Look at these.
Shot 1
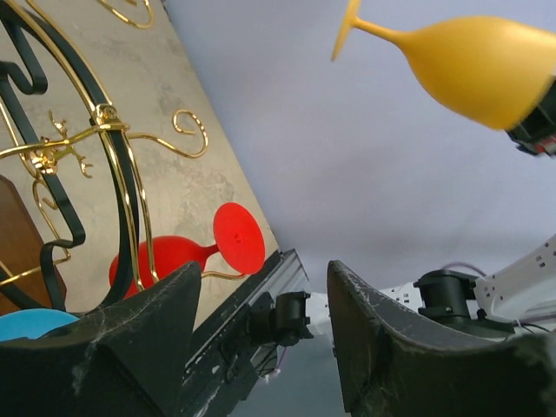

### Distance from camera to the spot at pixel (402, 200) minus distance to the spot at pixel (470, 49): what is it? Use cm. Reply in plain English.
It's 52.3 cm deeper.

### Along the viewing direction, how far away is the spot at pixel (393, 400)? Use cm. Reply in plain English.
6.4 cm.

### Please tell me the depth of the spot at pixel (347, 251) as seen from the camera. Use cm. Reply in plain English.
Approximately 88.3 cm.

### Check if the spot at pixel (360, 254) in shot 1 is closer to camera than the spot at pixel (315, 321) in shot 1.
Nope.

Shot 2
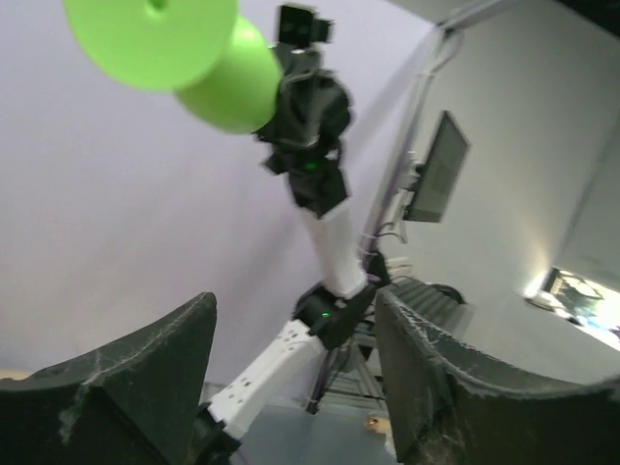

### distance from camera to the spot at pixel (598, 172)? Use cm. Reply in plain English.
Around 281.8 cm.

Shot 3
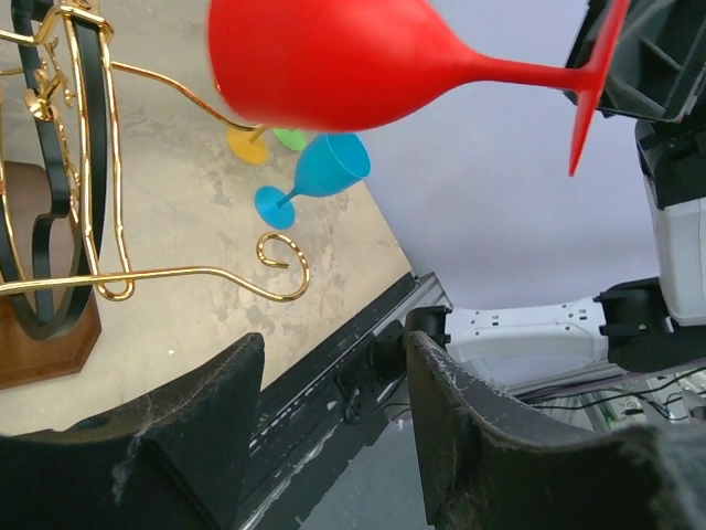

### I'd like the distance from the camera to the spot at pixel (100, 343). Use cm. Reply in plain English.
Roughly 42.1 cm.

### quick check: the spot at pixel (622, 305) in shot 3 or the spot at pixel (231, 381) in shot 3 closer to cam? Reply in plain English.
The closer one is the spot at pixel (231, 381) in shot 3.

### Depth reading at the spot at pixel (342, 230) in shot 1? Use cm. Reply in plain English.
Estimated at 86.9 cm.

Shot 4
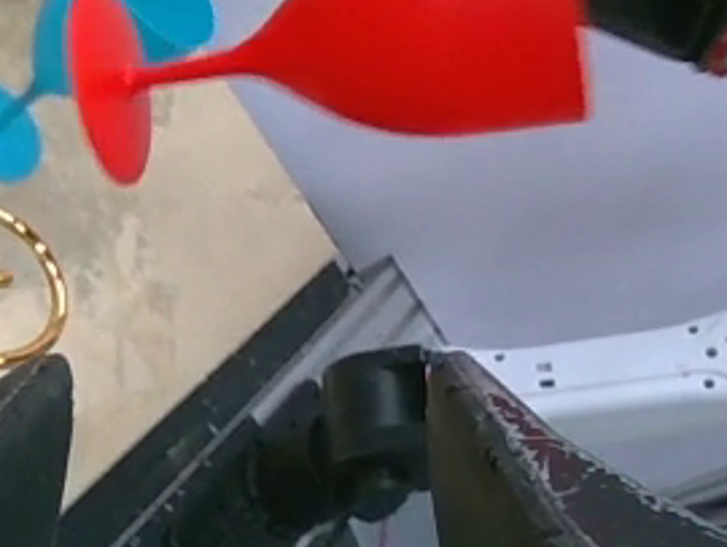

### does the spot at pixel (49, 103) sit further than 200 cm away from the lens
Nope.

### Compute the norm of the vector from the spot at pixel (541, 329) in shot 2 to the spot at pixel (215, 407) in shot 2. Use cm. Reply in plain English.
roughly 294.6 cm

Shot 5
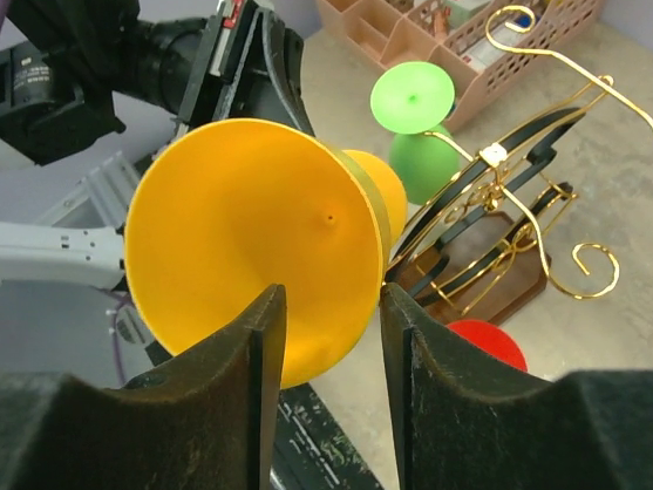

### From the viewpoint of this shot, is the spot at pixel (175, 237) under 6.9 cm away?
Nope.

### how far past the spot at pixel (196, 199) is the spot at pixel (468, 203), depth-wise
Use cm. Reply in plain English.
Estimated 25.0 cm.

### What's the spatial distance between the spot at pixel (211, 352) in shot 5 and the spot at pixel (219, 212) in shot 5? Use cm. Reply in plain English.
Best guess: 9.1 cm.

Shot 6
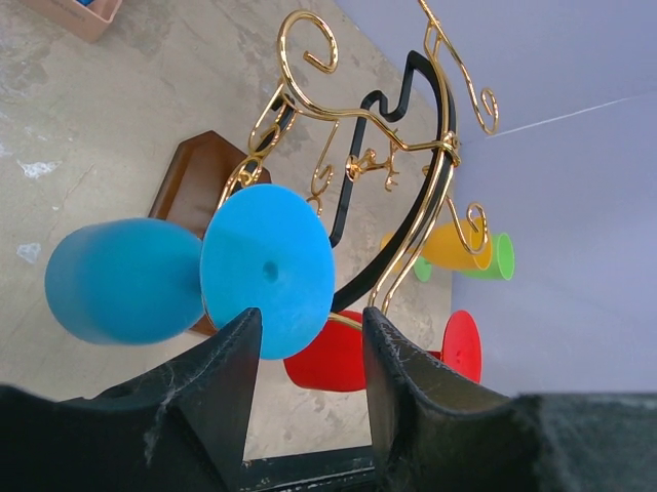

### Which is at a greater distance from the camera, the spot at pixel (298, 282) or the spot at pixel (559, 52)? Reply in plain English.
That would be the spot at pixel (559, 52).

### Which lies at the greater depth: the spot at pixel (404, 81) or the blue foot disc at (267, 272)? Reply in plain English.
Farther: the spot at pixel (404, 81)

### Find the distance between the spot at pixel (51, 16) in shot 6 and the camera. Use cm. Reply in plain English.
Estimated at 34.5 cm.

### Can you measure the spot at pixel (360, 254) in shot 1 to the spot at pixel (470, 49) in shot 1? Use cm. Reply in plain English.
It's about 65.7 cm.

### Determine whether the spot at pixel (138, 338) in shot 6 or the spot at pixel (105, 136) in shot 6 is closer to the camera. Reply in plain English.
The spot at pixel (138, 338) in shot 6.

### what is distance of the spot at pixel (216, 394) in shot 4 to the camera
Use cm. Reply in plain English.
71.3 cm, roughly.

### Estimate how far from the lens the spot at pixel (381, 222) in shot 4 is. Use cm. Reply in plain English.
94.1 cm.

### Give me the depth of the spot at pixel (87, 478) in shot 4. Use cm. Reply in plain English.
It's 60.2 cm away.

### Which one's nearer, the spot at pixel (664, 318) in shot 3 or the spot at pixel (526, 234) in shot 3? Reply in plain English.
Looks like the spot at pixel (664, 318) in shot 3.

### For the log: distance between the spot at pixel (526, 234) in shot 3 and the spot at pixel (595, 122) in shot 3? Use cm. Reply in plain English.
Looks like 21.7 cm.

